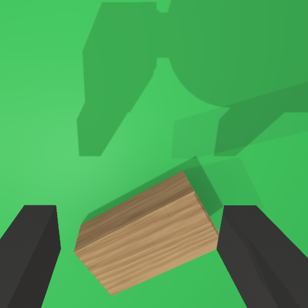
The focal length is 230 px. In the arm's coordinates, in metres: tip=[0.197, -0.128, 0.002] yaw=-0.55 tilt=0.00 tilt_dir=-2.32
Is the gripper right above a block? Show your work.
Block: pixel (146, 235)
Going straight down, the gripper lands at: (132, 170)
Offset right in the picture ≈ 0.007 m
Offset up in the picture ≈ -0.029 m
Picture right, in the arm's axes = (cos(yaw), sin(yaw)) = (cos(-0.55), sin(-0.55)) = (0.853, -0.523)
Picture up, in the arm's axes = (-sin(yaw), cos(yaw)) = (0.523, 0.853)
Move = offset right × picture right + offset up × picture up = 0.007 × (0.853, -0.523) + (-0.029) × (0.523, 0.853) = (-0.009, -0.028) m
Goal = tip + move = (0.197, -0.128) + (-0.009, -0.028) = (0.188, -0.156) m
Distance to move = √((-0.009)² + (-0.028)²) = 0.029 m
Lined up (within 0.02 m)? 0.029 ≥ 0.02, so no
